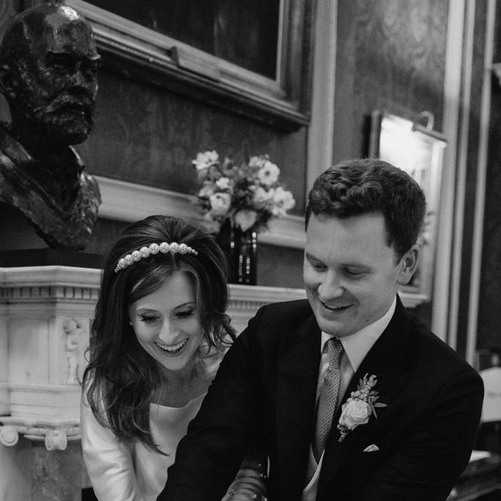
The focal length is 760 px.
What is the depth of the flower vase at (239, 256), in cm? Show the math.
Edges: (229, 221), (229, 283)
Real size ≈ 27.1 cm
Size in pixels = 283 - 221 = 62 px
Depth = focal length · real size / size in pixels = 760 · 27.1 / 62 = 332.2 cm
